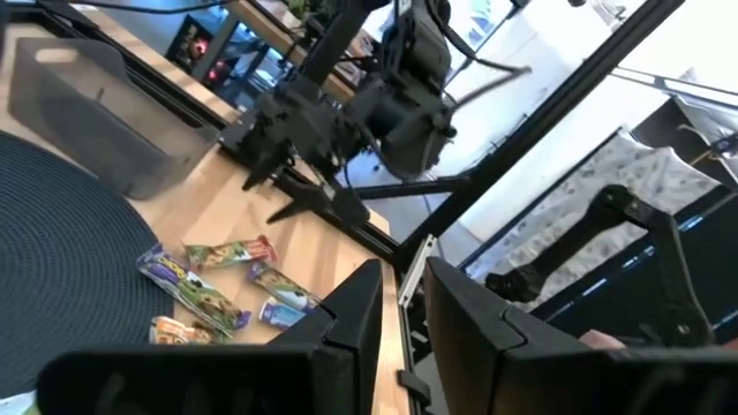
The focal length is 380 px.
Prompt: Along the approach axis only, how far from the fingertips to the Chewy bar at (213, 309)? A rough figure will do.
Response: 24 centimetres

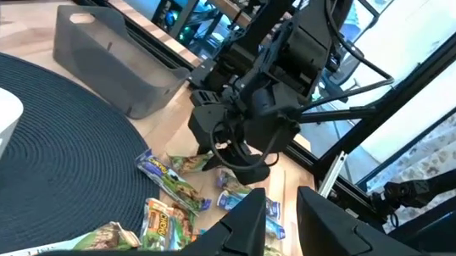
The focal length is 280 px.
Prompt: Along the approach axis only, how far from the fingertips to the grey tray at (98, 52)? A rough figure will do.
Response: 35 centimetres

